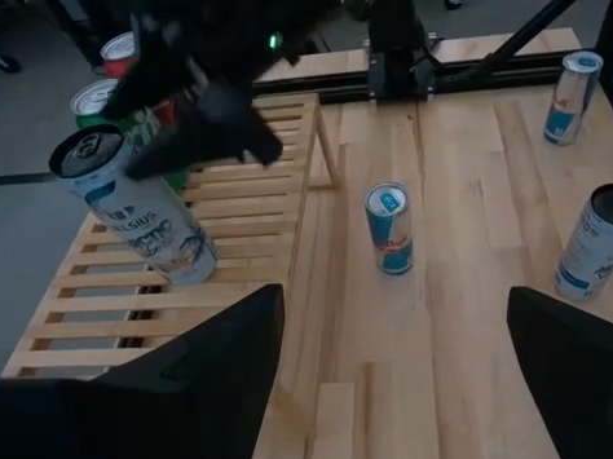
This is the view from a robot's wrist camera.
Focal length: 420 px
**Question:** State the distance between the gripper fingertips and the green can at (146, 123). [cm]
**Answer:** 40.4 cm.

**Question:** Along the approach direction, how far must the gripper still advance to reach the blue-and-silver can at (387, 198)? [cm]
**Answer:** 37.3 cm.

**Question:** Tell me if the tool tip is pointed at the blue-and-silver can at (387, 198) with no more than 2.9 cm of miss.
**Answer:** Nope.

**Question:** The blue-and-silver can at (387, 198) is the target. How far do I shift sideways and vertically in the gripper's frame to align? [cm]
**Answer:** Right: 1.0 cm; down: 6.8 cm.

